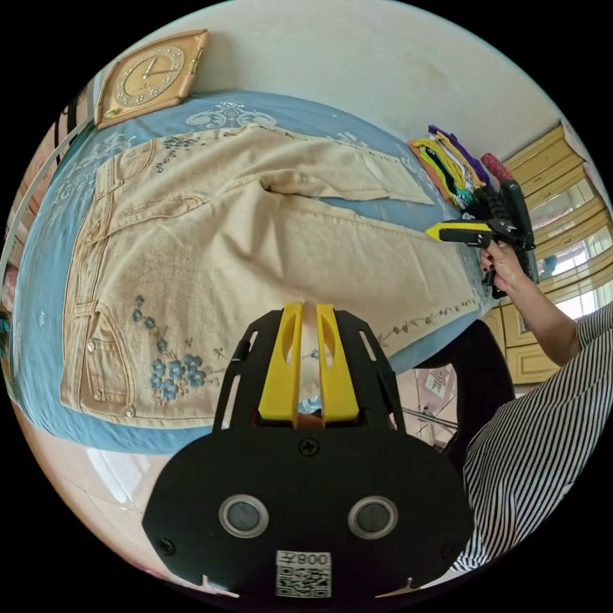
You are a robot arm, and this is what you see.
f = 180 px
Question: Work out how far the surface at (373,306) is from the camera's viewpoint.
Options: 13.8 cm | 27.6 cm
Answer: 27.6 cm

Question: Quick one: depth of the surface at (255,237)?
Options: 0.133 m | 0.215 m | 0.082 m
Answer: 0.215 m

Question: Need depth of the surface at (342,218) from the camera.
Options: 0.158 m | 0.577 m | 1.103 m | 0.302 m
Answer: 0.302 m

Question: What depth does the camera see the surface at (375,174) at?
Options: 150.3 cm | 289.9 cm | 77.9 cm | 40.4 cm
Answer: 40.4 cm

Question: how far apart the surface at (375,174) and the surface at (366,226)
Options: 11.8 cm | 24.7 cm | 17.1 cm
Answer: 24.7 cm

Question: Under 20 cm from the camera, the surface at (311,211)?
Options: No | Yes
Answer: No

